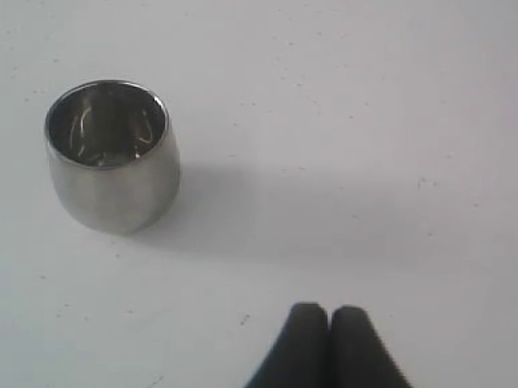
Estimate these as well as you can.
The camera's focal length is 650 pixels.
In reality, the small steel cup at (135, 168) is 6.9 centimetres wide.
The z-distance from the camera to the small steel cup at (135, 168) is 36.4 centimetres.
